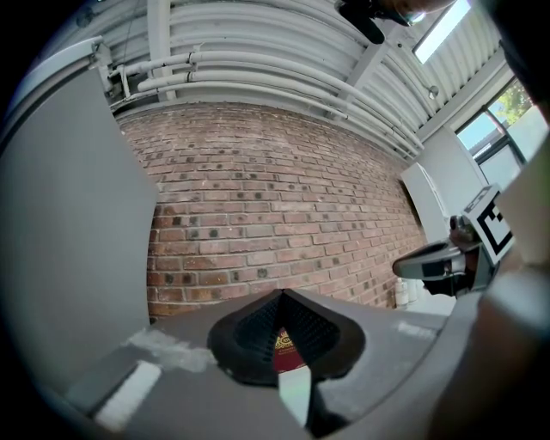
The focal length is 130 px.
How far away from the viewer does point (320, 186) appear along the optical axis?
2.421ft

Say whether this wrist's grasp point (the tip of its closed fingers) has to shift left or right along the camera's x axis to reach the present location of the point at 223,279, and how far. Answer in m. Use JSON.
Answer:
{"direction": "left", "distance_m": 0.213}

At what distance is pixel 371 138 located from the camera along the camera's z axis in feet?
4.562

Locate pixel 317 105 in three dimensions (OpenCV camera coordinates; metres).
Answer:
(0.367, -1.104, 0.948)

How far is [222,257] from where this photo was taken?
46.7 cm

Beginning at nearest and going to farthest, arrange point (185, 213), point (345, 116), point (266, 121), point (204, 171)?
point (185, 213) < point (204, 171) < point (266, 121) < point (345, 116)

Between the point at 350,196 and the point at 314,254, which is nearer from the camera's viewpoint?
the point at 314,254

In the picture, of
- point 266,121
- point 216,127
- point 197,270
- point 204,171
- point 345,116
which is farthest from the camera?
point 345,116

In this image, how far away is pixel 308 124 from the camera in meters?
1.018

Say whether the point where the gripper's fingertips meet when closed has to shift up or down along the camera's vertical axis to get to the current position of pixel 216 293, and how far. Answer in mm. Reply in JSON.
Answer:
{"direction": "down", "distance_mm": 210}

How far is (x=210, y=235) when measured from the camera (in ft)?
1.587

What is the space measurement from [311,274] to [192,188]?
0.669 m

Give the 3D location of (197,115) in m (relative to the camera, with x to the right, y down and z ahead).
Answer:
(-0.617, -0.810, 0.721)

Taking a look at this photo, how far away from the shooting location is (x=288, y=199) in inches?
25.23

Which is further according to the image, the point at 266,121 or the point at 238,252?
the point at 266,121

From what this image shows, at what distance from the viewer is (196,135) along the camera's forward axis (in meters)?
0.647

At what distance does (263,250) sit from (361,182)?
902 mm

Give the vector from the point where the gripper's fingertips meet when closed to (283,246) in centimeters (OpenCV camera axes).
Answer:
(1.2, 5.1, 43.9)

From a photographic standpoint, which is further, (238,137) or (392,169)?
(392,169)

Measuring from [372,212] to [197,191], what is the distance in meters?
1.076

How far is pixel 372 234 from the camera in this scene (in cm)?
72.6

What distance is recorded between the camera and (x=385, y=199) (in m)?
0.922

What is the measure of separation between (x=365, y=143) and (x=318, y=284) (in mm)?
1676

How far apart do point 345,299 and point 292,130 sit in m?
1.186

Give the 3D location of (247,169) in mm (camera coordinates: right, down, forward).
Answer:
(-161, -276, 643)

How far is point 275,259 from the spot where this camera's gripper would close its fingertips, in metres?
0.424

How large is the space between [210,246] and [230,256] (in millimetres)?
89
